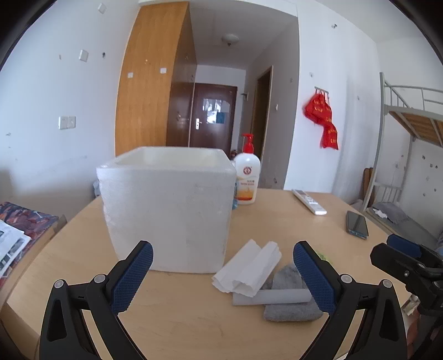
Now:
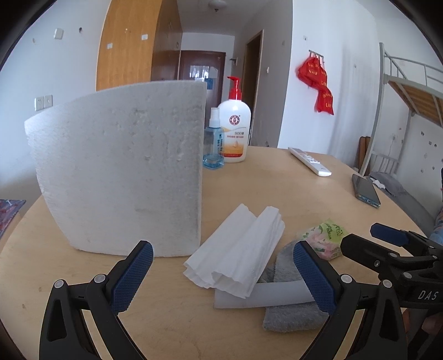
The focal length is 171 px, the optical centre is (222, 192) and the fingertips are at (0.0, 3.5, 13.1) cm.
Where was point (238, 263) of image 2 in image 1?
[249, 275]
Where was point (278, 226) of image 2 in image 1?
[276, 255]
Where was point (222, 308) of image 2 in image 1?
[237, 305]
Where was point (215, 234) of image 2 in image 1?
[233, 259]
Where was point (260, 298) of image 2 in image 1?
[262, 299]
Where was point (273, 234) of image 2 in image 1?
[272, 259]
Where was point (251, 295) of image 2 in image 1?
[256, 295]
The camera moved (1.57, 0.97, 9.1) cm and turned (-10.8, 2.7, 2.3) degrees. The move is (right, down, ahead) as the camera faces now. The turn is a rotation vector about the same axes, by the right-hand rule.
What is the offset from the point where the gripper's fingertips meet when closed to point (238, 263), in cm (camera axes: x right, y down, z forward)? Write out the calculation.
Match in image 1: (249, 275)
Lens distortion: too large to triangulate
Depth ≈ 12.8 cm
Right of the camera ≈ 1.3 cm
Down from the camera ≈ 5.7 cm
Offset = (right, down, depth) - fingertips = (1.3, 5.7, 12.8) - (0.0, 3.5, 13.1) = (1.3, 2.2, -0.3) cm
If I closed now, would that point be between the fingertips? no
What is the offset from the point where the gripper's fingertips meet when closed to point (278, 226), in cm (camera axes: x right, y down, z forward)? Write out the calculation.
Match in image 1: (276, 255)
Lens distortion: too large to triangulate
Depth ≈ 18.7 cm
Right of the camera ≈ 6.4 cm
Down from the camera ≈ 3.9 cm
Offset = (right, down, depth) - fingertips = (6.4, 3.9, 18.7) - (0.0, 3.5, 13.1) = (6.4, 0.4, 5.6) cm
If I closed now, would that point be between the fingertips? no
